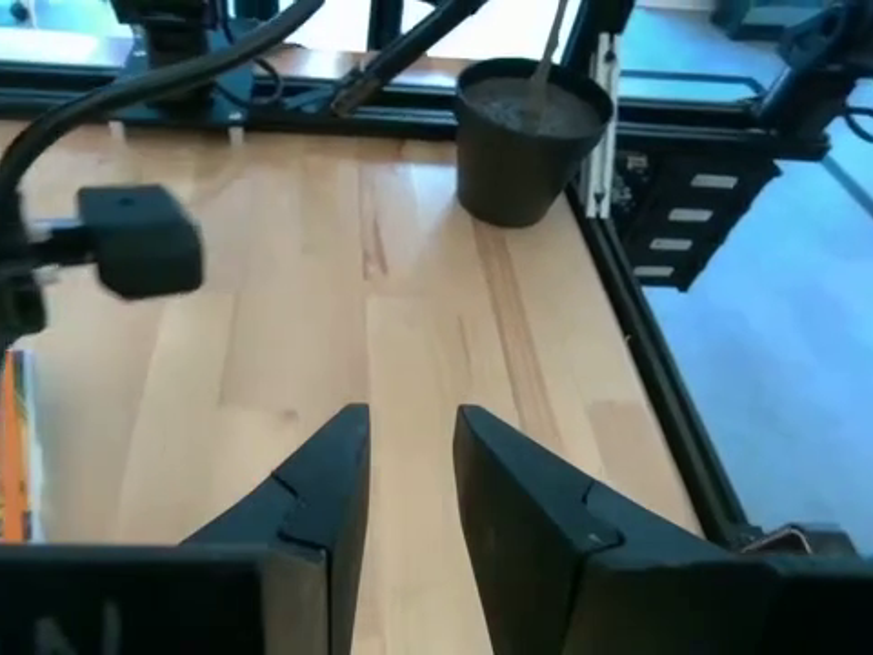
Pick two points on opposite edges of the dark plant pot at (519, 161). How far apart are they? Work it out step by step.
True size ≈ 10.4 cm
Edges: (457, 142), (597, 142)
Size in pixels = 597 - 457 = 140 px
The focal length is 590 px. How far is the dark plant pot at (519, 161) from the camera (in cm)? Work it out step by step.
Depth = focal length · true size / size in pixels = 590 · 10.4 / 140 = 43.8 cm
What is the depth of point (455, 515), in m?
0.331
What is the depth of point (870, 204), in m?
1.982
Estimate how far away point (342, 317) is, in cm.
41.8
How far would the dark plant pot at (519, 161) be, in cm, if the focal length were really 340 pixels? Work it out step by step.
Depth = focal length · true size / size in pixels = 340 · 10.4 / 140 = 25.3 cm
